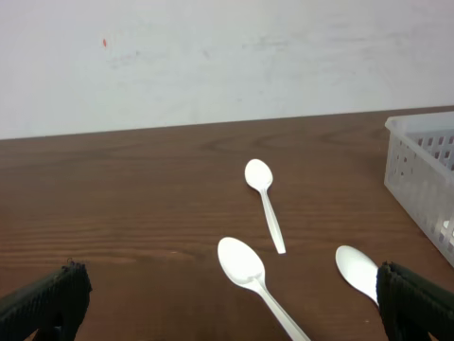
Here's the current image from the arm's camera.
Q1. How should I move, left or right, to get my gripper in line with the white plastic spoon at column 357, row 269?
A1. right

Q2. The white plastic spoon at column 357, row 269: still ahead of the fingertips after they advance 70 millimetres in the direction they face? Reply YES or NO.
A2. YES

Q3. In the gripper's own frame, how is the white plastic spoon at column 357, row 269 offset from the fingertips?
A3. right by 122 millimetres, then down by 137 millimetres, then forward by 147 millimetres

